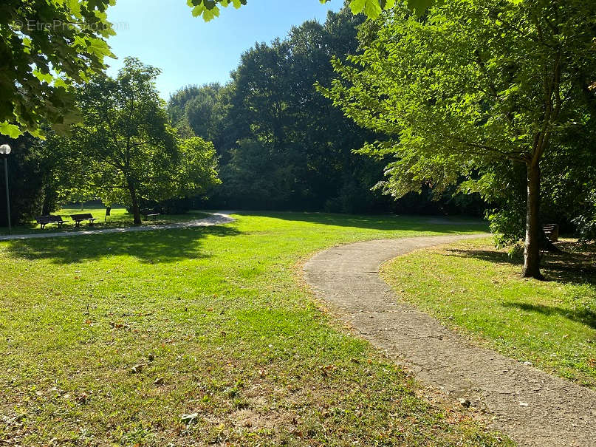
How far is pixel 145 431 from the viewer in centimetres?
302

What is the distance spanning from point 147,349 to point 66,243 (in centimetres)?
1060

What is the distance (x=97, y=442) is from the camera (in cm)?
290

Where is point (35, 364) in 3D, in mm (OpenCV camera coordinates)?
(-2949, 1587, 4055)

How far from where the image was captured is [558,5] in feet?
22.0

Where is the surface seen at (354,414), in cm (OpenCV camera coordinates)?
(51, 174, 328)

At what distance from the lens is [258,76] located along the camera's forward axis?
44.4 metres

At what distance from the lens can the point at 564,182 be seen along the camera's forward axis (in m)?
10.1

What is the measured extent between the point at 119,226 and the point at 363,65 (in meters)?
15.8

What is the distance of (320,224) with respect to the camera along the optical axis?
76.8ft

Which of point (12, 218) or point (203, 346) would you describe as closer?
point (203, 346)

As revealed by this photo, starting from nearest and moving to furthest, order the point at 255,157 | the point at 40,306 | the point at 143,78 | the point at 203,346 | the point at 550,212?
the point at 203,346
the point at 40,306
the point at 550,212
the point at 143,78
the point at 255,157

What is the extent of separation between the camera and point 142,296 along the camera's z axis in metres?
6.76

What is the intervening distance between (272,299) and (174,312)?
1733mm

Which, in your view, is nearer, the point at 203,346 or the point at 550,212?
the point at 203,346

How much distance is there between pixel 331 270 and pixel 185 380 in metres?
5.82

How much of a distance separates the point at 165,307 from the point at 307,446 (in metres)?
4.04

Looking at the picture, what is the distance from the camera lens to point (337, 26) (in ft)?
133

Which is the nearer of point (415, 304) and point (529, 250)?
point (415, 304)

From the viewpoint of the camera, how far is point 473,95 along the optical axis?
827 cm

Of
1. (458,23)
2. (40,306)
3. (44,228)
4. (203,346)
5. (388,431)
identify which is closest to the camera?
(388,431)

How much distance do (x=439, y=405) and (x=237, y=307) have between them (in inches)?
144

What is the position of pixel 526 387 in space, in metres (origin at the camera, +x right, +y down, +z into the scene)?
(2.40, 1.72, 3.78)
